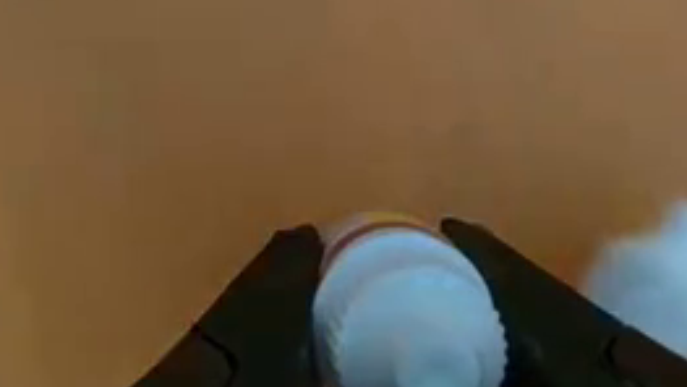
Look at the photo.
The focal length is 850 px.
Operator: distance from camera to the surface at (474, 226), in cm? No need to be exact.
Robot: 11 centimeters
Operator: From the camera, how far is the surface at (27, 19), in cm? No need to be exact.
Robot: 11 centimeters
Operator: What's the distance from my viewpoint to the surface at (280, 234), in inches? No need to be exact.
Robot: 4 inches
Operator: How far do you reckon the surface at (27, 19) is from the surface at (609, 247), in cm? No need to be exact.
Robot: 8 centimeters
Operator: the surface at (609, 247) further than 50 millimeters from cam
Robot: Yes
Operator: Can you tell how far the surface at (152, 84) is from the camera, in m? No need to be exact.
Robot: 0.11 meters
